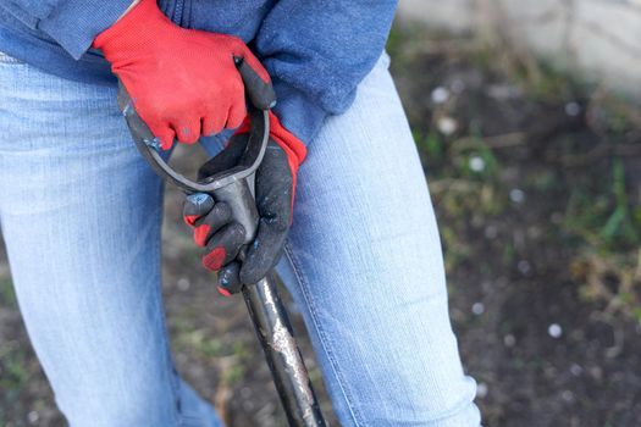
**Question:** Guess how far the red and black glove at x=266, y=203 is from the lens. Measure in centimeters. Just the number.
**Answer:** 108.9

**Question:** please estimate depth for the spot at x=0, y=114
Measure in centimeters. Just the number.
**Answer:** 110.8

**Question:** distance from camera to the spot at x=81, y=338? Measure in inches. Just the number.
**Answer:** 46.2

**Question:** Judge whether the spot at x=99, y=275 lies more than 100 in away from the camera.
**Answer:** Nope

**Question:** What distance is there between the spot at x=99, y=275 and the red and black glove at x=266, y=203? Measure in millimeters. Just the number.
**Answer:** 187

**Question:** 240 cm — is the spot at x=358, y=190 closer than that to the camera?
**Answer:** Yep

